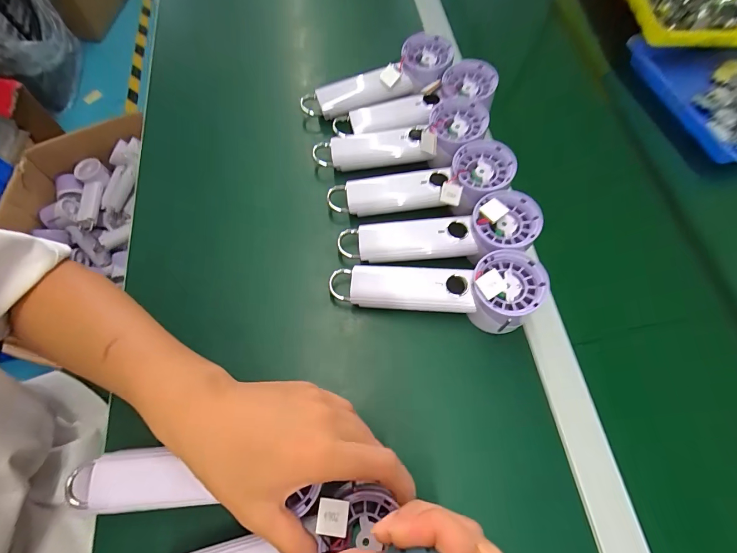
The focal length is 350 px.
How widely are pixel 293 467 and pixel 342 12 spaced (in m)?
0.792

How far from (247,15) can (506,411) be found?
125.8 cm

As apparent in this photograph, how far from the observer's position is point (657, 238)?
0.788m

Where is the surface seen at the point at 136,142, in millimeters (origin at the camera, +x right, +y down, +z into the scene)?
(-550, -318, 824)

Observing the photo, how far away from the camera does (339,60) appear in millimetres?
900

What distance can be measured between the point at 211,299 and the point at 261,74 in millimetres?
724

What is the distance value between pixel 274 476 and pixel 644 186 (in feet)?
3.007

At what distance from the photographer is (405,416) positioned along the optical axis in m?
0.328

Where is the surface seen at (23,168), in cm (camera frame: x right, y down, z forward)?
(-76.4, -24.1, 76.9)

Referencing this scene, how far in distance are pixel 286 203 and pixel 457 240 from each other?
2.672ft

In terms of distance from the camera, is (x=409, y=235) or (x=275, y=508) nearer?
(x=275, y=508)

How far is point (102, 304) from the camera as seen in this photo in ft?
0.941

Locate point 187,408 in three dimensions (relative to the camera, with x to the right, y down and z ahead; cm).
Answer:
(-11.6, 8.4, 22.3)

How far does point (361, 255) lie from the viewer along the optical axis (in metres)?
0.359

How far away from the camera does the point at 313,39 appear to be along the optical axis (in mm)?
851

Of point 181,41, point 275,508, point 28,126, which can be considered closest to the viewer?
point 275,508

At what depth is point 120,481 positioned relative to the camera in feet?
0.861

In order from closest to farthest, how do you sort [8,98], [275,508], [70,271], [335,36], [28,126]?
[275,508] → [70,271] → [335,36] → [8,98] → [28,126]

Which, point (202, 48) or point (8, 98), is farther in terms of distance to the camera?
point (202, 48)

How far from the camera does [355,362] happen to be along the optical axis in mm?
342

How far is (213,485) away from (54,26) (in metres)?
1.756

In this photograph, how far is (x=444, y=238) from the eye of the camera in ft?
1.145

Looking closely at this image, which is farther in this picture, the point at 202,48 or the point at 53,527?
the point at 202,48
